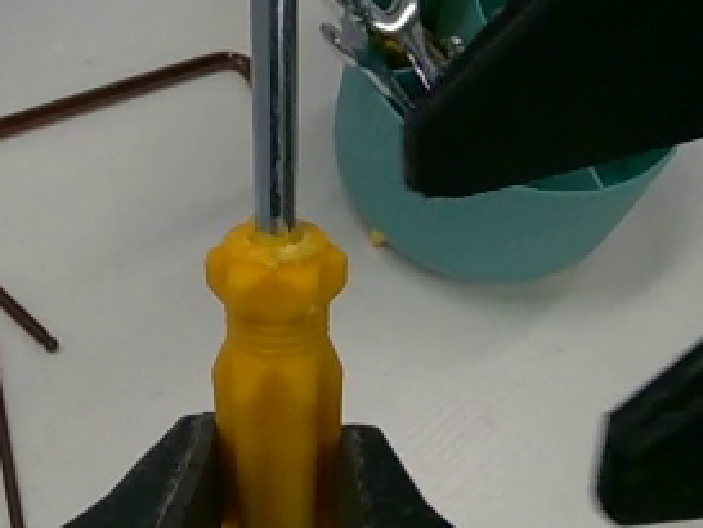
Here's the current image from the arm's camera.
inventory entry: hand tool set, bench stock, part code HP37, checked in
What's the spatial distance between the thin screwdriver seen at (274, 315) and the round teal plastic tub seen at (529, 209)?
Answer: 30.1 centimeters.
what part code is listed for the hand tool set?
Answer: HP37
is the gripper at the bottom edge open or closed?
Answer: it's closed around a handle.
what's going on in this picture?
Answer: black gripper fingers hold a yellow-handled screwdriver over a white surface, with a teal tub of metal tools, some dark bent rods that look like hex keys, and more black finger-like parts on the right.
If you measured from the camera, would the thin screwdriver seen at (274, 315) or the point at (207, 155) be closer?
Answer: The thin screwdriver seen at (274, 315).
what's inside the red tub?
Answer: the tub is actually teal, not red, and it has shiny metal tools in it.
